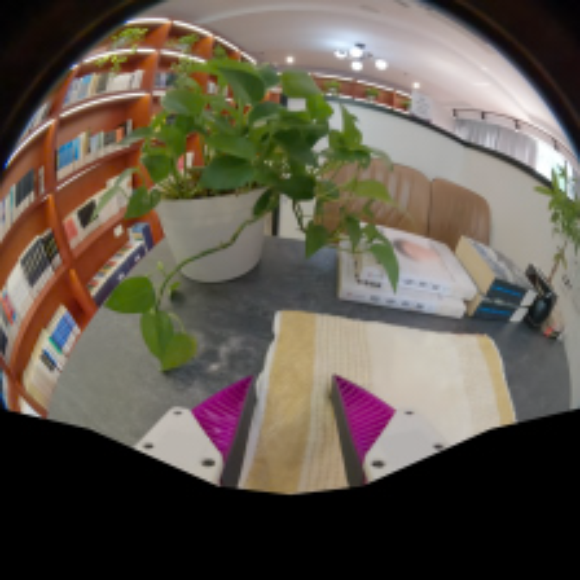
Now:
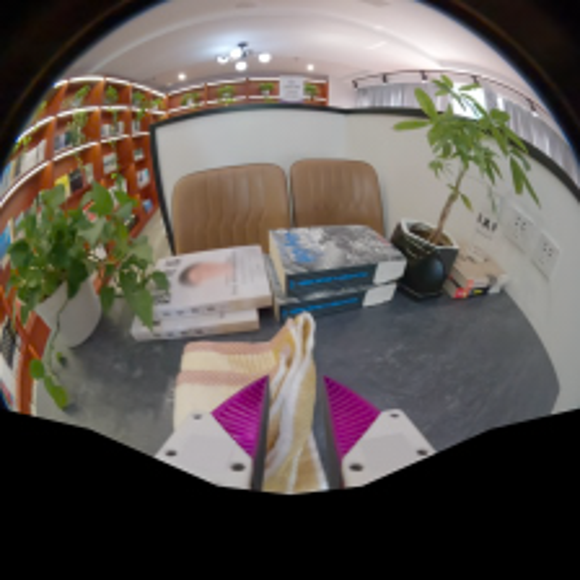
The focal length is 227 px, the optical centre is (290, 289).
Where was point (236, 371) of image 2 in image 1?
[470, 349]
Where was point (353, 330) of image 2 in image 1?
[507, 337]
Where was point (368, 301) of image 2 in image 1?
[513, 318]
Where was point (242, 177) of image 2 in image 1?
[395, 174]
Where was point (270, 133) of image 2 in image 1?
[399, 141]
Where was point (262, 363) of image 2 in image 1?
[481, 346]
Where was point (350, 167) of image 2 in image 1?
[473, 198]
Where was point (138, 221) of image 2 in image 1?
hidden
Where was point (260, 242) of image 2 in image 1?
hidden
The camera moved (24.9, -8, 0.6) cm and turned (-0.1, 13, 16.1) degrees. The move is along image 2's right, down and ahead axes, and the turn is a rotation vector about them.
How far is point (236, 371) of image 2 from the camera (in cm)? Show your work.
Match in image 1: (470, 349)
Lens distortion: too large to triangulate
Depth by eye ≈ 25.0 cm
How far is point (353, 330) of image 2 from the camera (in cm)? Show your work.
Match in image 1: (507, 337)
Lens distortion: too large to triangulate
Depth by eye ≈ 33.4 cm
